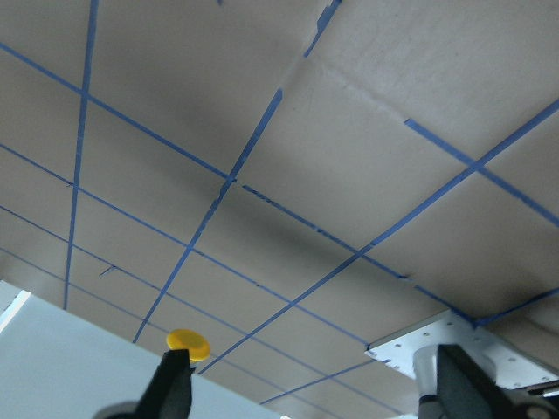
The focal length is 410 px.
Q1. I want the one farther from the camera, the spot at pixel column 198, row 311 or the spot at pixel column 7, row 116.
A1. the spot at pixel column 198, row 311

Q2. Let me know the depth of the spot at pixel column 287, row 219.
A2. around 0.649 m

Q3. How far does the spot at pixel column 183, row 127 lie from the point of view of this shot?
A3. around 0.573 m

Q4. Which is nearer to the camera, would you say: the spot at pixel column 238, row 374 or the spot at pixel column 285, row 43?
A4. the spot at pixel column 285, row 43

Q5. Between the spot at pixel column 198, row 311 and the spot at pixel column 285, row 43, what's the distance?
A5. around 0.729 m

